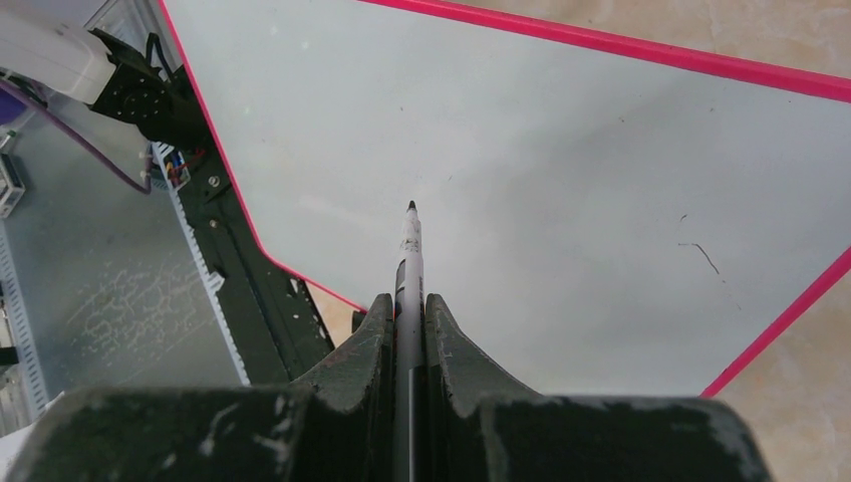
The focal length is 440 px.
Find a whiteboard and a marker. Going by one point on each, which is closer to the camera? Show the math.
Whiteboard: at (624, 183), depth ≈ 20.0 cm
Marker: at (408, 308), depth ≈ 12.1 cm
Depths: 12.1 < 20.0
Closer to the camera: marker
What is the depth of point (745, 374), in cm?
34.2
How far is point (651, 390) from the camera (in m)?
0.271
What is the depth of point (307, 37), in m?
0.251
